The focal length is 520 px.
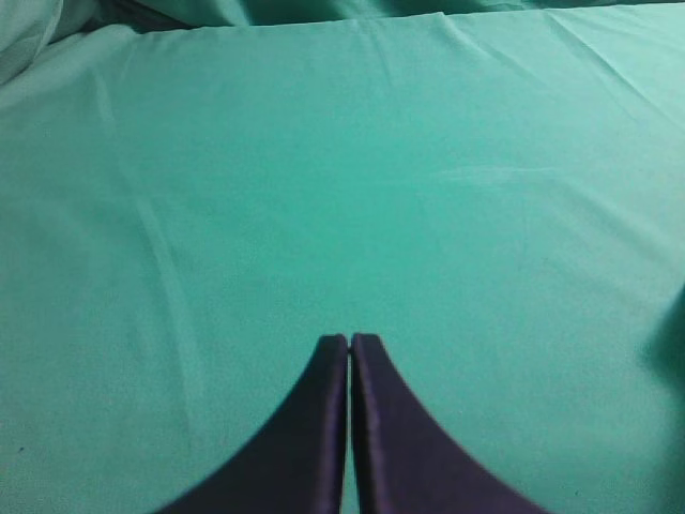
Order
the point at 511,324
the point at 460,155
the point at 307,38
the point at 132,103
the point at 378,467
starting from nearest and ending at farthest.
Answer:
1. the point at 378,467
2. the point at 511,324
3. the point at 460,155
4. the point at 132,103
5. the point at 307,38

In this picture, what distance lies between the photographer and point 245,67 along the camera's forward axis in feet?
1.71

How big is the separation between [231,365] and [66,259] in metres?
0.14

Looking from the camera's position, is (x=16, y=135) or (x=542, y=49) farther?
(x=542, y=49)

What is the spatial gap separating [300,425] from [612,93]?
489mm

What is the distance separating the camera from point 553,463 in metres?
0.23

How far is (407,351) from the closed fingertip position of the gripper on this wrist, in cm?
16.1

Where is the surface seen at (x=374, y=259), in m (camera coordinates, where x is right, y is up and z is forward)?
(0.020, -0.013, 0.327)

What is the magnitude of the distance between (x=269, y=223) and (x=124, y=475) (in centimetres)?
17.3

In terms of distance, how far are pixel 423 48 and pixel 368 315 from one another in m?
0.34

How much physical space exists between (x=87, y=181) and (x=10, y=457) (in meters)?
0.21

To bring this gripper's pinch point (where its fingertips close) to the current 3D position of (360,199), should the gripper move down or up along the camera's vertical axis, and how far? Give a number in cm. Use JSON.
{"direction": "up", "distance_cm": 6.0}

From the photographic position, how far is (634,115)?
44.5 centimetres

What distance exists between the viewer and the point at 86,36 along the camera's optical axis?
1.862 ft

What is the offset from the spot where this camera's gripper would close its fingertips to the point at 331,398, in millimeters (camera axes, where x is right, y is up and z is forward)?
(-4, 5, -32)

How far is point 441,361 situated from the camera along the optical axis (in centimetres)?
27.1

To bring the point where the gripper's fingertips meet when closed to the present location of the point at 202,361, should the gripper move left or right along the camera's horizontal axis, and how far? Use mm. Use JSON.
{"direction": "left", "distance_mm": 76}

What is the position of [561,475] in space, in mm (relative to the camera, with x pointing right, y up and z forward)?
(94, -101, 228)

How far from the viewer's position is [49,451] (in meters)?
0.25

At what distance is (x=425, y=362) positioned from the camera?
27.1 cm

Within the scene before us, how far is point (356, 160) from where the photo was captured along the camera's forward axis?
405 millimetres

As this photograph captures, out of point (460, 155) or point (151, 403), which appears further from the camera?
point (460, 155)

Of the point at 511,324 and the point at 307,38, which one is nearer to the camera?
the point at 511,324

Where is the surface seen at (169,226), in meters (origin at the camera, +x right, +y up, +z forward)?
(-0.117, 0.009, 0.358)

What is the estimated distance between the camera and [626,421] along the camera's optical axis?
245 millimetres

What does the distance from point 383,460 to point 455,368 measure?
207mm

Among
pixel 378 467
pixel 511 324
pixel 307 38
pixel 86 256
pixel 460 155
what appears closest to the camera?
pixel 378 467
